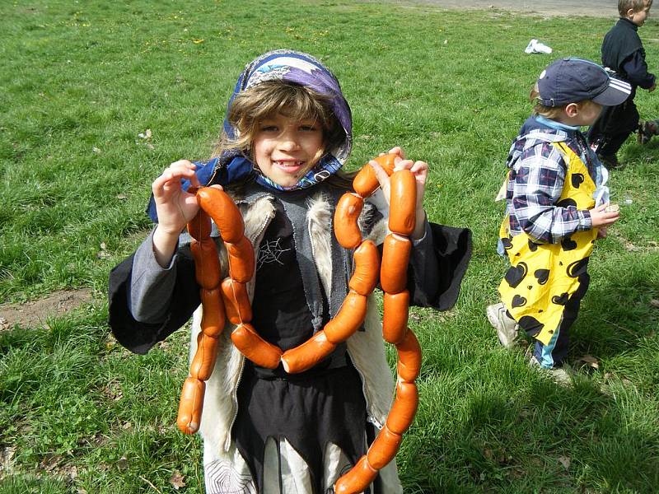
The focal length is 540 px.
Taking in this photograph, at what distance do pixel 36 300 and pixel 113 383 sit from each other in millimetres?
1116

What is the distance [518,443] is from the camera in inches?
110

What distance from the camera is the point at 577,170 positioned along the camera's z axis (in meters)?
2.81

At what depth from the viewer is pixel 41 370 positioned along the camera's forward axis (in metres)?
3.14

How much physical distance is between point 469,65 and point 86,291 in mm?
8645

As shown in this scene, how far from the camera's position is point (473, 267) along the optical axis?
13.7 feet

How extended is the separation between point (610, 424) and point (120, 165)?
5.09 metres

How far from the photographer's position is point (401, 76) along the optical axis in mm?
9555

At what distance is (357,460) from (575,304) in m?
1.79

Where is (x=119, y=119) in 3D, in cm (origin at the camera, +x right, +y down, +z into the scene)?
(-281, -170, 729)

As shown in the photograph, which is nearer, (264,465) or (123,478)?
(264,465)

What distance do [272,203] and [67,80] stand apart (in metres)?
8.69

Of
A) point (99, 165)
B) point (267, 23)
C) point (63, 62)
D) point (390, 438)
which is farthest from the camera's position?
point (267, 23)

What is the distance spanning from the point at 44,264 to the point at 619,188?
5.36 m

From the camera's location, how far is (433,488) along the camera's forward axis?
103 inches

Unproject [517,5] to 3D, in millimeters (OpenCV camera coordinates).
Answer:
(7619, -9786, 22031)

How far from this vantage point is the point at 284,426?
167cm

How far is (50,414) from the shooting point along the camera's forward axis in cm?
292

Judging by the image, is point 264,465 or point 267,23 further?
point 267,23

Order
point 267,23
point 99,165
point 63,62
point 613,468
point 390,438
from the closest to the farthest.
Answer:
point 390,438 < point 613,468 < point 99,165 < point 63,62 < point 267,23

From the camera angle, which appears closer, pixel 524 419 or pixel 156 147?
pixel 524 419

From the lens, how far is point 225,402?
5.47ft

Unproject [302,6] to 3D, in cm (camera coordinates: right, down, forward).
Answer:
(-88, -795, 1797)
